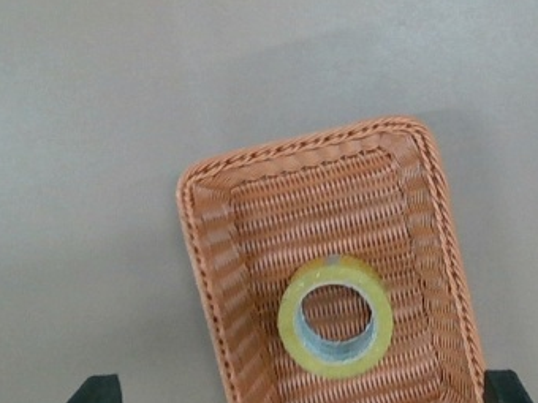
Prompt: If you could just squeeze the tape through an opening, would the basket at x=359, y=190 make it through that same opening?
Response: No

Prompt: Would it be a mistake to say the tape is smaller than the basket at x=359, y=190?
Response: No

